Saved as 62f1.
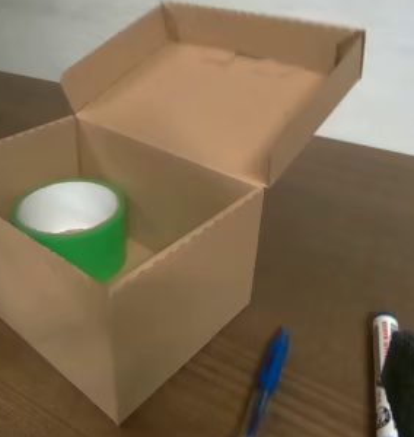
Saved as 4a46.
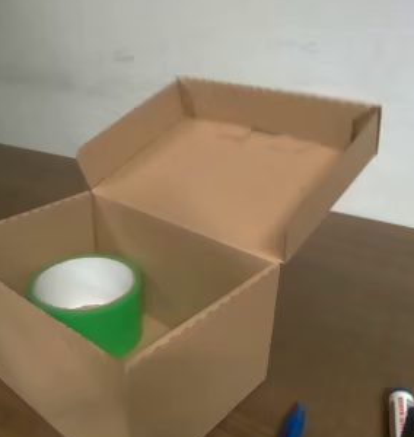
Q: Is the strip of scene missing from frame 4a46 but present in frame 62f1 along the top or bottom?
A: bottom
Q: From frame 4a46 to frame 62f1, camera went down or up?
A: down
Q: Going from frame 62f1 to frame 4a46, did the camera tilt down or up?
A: up
